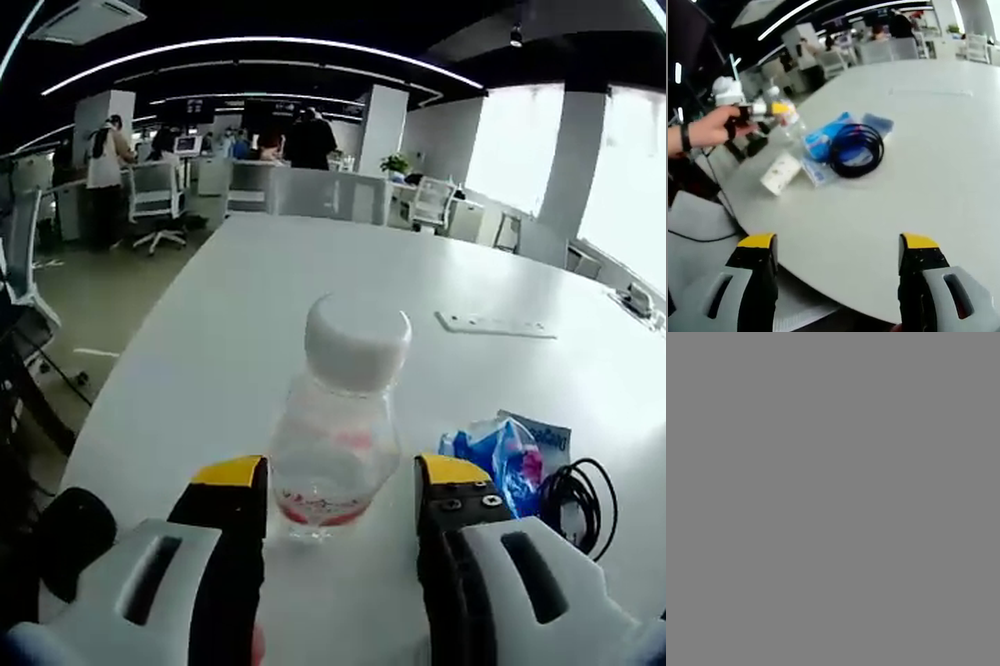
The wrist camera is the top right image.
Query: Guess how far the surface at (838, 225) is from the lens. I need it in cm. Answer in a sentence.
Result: In this image, the depth of the surface at (838, 225) is roughly 22.5 cm.
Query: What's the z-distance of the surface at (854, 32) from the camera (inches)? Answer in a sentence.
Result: The z-distance from the camera to the surface at (854, 32) is 106.0 in.
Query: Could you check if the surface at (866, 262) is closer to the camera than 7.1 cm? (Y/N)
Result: N
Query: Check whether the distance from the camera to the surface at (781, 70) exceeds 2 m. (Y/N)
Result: Y
